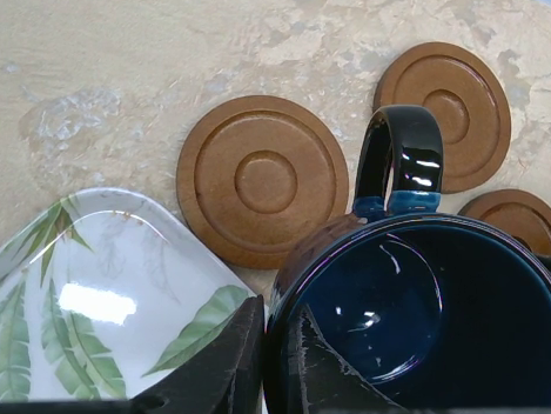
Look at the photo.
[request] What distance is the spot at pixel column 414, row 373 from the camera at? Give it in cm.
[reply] I'd say 17.0 cm.
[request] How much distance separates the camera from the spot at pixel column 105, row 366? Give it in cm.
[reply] Looks like 25.7 cm.
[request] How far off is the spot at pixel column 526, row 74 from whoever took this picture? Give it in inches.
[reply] It's 14.2 in away.
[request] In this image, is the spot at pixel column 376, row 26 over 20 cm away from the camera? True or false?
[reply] True.
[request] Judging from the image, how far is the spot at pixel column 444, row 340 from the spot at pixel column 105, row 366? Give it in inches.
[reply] Best guess: 7.4 in.
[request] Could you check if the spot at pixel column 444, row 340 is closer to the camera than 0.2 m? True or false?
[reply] True.
